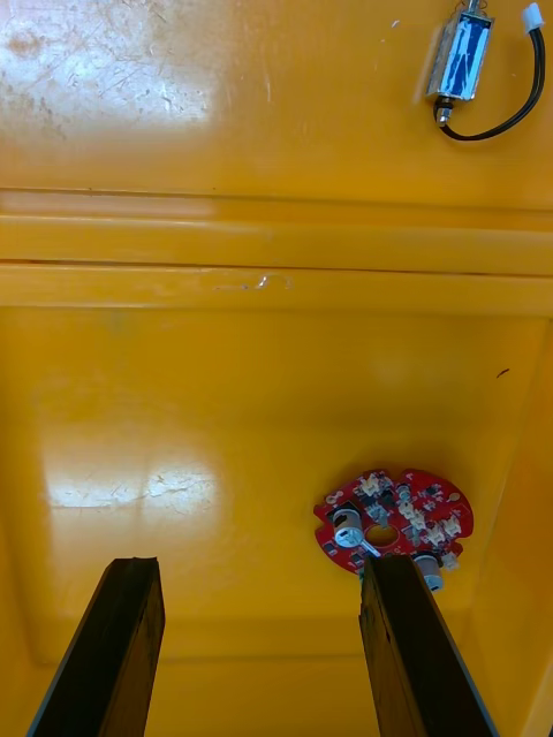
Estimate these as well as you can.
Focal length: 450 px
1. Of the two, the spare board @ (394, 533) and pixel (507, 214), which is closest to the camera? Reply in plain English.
Pixel (507, 214), by the look of it.
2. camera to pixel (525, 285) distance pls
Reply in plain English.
Estimated at 0.160 m.
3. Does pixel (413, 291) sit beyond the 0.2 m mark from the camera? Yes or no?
no
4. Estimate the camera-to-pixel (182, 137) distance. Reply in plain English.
Roughly 0.196 m.
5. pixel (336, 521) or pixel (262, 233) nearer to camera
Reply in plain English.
Pixel (262, 233) is closest.
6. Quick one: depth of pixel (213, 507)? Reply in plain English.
It's 0.268 m away.
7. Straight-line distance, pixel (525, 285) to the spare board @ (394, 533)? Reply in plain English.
I get 0.177 m.
